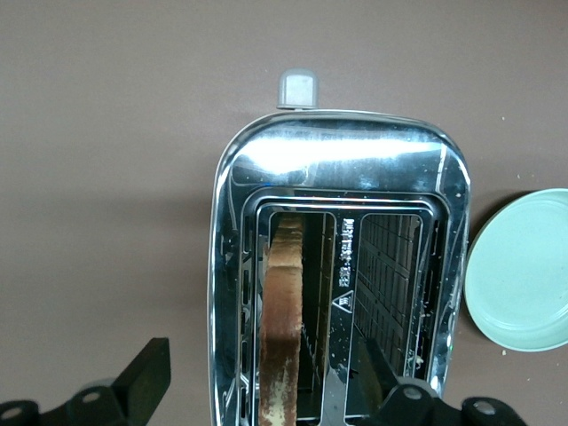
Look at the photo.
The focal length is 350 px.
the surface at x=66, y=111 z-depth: 33.0cm
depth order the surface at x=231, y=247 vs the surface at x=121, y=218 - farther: the surface at x=121, y=218
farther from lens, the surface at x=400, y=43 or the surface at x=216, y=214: the surface at x=400, y=43
